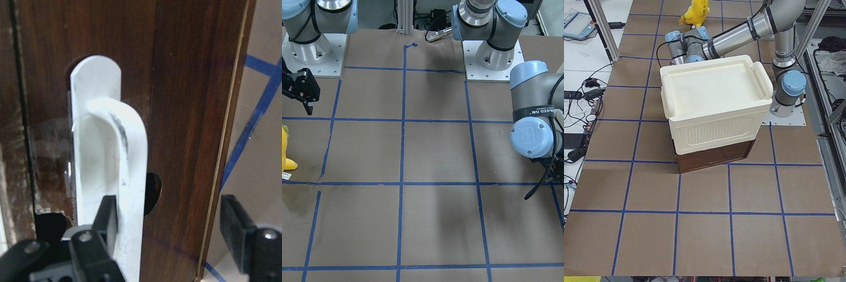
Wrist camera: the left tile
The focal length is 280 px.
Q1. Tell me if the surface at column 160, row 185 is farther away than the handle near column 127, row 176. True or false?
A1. True

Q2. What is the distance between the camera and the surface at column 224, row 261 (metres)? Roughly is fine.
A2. About 0.31 metres

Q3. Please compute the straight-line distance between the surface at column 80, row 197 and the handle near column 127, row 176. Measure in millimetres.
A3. About 40 millimetres

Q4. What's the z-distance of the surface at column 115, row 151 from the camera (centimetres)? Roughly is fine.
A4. About 16 centimetres

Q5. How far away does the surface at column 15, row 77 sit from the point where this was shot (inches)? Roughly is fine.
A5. About 5 inches

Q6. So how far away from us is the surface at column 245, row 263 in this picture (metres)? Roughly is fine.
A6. About 0.11 metres

